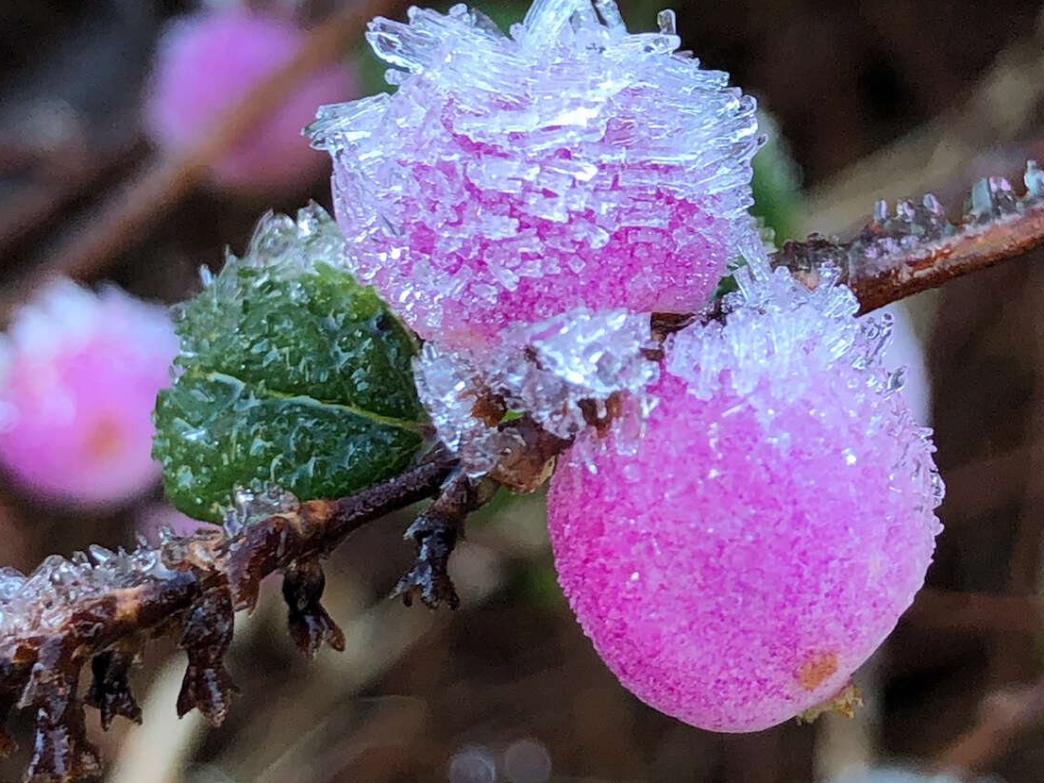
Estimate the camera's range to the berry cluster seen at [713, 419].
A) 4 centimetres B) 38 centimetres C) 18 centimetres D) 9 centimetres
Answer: A) 4 centimetres
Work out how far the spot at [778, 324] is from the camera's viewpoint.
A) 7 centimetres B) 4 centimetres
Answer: B) 4 centimetres
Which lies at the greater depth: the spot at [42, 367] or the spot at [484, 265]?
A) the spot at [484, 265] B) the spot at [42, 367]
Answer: B) the spot at [42, 367]
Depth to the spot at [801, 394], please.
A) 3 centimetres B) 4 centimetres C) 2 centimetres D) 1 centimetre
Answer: B) 4 centimetres
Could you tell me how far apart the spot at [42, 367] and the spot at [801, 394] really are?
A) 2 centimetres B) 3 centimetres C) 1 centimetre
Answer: B) 3 centimetres
